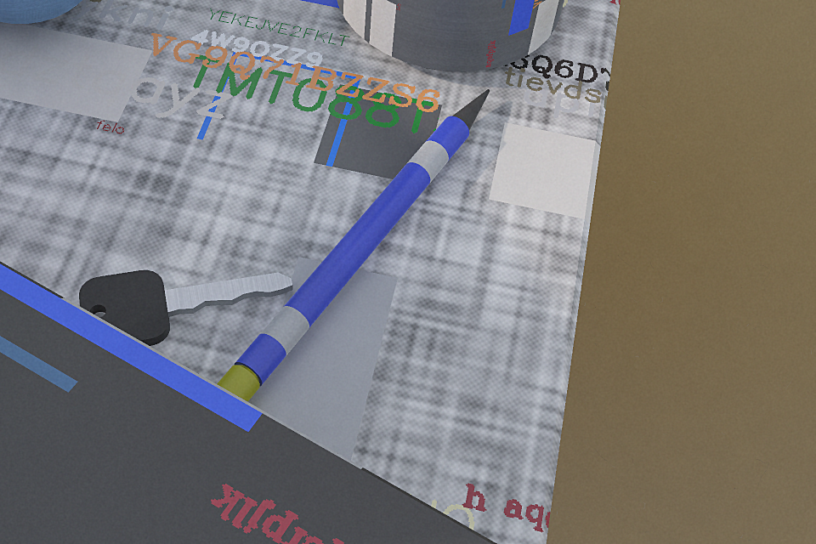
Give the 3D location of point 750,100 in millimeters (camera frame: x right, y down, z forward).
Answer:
(375, -188, 1223)

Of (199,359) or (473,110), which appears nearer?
(199,359)

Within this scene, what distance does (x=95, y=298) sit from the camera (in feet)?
0.94

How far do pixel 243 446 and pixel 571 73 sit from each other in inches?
8.22

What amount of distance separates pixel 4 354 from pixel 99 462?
2.7 centimetres

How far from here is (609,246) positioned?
1.09m

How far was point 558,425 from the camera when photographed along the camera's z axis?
281 mm

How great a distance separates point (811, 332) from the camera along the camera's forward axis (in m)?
1.05

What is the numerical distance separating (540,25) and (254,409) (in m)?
0.19

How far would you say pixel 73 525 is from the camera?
171 millimetres

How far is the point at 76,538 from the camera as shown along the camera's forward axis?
0.17 meters

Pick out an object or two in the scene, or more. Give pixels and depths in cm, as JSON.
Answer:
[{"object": "pen", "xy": [348, 255], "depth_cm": 29.4}]

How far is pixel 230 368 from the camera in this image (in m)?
0.27

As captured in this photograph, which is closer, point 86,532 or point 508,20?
point 86,532

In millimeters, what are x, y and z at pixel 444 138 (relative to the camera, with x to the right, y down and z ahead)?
(11, -38, 320)

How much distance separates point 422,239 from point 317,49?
79mm

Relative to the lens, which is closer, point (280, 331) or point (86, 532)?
point (86, 532)

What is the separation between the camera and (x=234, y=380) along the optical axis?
270 millimetres
